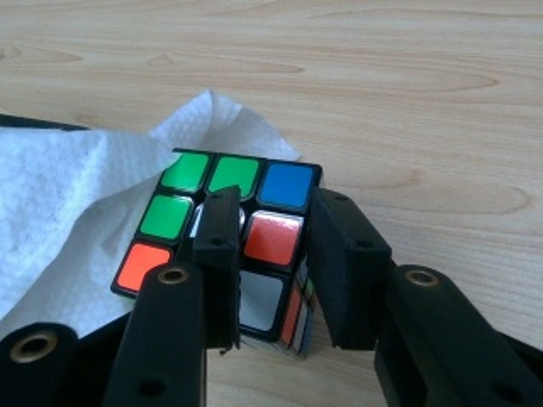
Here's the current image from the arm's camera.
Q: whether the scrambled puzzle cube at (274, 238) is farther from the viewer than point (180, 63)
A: No.
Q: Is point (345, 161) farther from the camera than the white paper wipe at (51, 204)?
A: Yes.
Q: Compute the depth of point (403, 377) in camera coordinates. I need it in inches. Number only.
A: 3
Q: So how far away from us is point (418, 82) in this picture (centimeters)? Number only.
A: 20
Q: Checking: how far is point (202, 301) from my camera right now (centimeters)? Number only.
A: 6
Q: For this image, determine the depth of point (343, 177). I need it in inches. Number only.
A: 7
